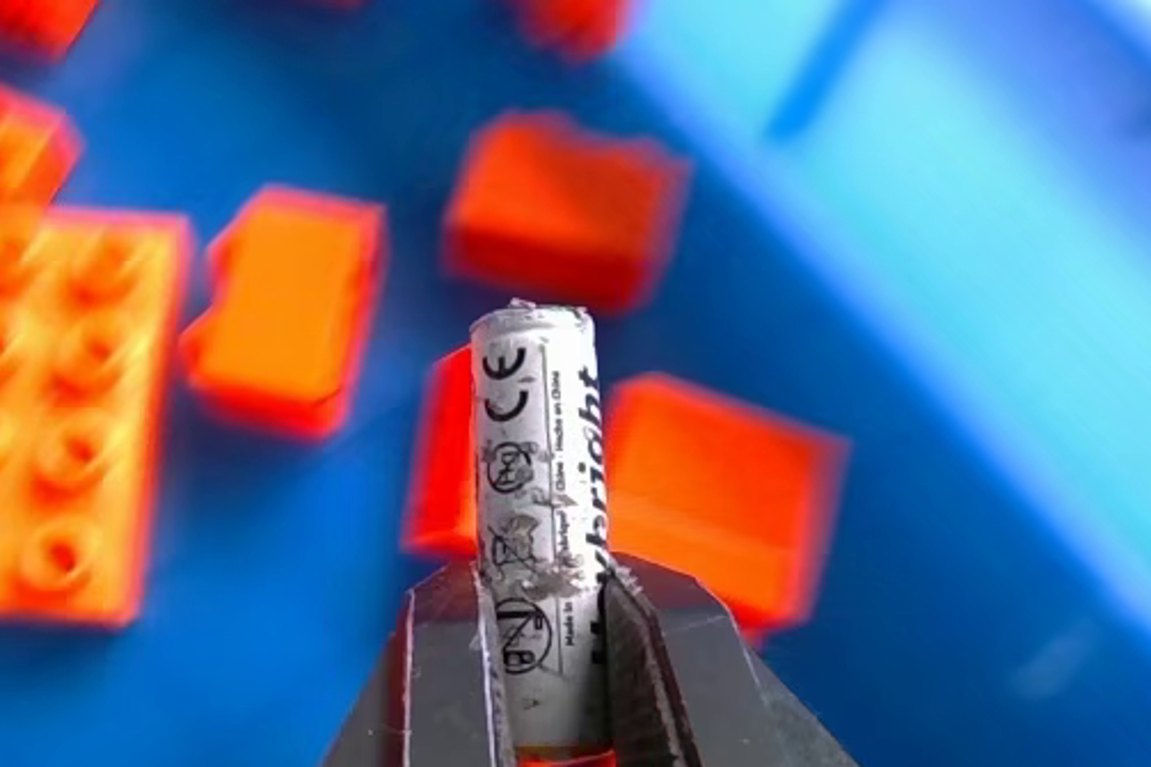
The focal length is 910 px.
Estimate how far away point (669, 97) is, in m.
0.15
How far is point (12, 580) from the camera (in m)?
0.13
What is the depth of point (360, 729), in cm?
6.9
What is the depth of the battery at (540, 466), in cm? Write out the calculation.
Actual size ≈ 5.0 cm
Edge pixels: (534, 304), (552, 755)
Size in the image = √((552 - 534)² + (755 - 304)²) = 451 px
Depth = focal length · actual size / size in the image = 910 · 5.0 / 451 = 10.1 cm
